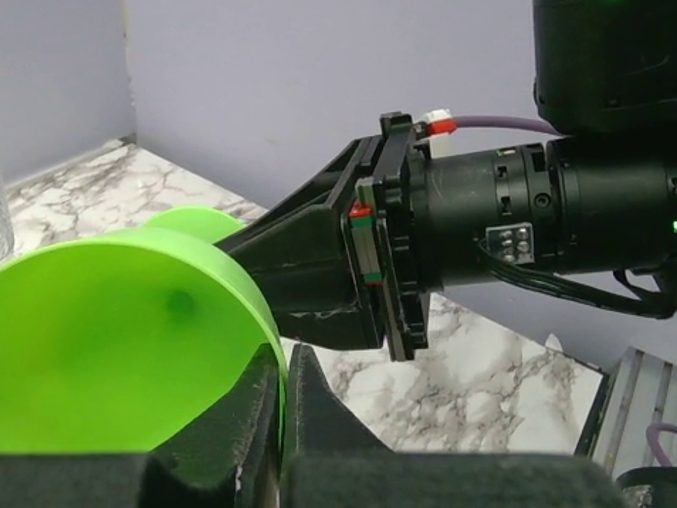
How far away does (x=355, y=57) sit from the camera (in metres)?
0.623

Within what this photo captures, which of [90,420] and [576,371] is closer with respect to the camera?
[90,420]

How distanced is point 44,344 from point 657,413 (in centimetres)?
57.5

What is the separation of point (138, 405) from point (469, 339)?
47.6 cm

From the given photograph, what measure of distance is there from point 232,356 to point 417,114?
49.9cm

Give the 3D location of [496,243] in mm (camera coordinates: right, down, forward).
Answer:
(60, -4, 218)

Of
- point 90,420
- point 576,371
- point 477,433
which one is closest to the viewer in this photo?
point 90,420

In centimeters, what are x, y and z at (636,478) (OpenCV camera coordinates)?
(17.9, 13.5, 33.1)

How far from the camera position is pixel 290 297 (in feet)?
0.728

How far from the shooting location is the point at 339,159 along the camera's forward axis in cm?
27.5

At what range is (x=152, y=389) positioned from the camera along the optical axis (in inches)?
6.55

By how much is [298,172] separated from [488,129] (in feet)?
0.856

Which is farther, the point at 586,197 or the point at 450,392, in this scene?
the point at 450,392

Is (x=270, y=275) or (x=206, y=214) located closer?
(x=270, y=275)

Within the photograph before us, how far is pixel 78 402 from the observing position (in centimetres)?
15.5

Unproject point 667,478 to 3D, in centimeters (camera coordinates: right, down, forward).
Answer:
(19.0, 13.0, 31.8)

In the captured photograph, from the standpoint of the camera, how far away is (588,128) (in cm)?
19.8

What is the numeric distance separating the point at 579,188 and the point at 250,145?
612 mm

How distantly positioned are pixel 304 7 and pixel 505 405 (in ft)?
1.544

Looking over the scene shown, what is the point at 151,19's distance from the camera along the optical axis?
75.3 cm

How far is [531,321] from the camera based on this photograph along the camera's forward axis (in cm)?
65.7

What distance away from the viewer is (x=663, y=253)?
0.662ft

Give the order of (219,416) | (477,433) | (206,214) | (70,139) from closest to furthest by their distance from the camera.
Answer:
1. (219,416)
2. (206,214)
3. (477,433)
4. (70,139)
